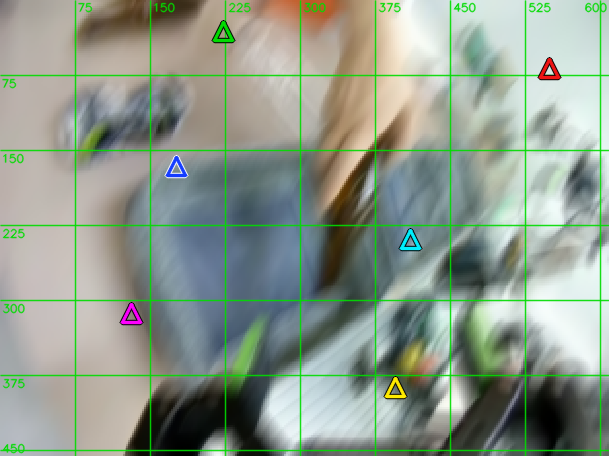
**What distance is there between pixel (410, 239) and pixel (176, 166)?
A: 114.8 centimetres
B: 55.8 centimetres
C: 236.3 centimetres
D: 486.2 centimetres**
B

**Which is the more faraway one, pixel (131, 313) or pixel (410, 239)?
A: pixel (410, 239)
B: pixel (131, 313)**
A

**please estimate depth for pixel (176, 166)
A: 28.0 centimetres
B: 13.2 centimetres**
A

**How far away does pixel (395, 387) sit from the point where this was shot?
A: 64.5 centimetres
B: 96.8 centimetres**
A

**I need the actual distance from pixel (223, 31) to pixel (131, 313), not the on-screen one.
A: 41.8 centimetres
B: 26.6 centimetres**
A

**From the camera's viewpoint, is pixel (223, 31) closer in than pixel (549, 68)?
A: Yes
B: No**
A

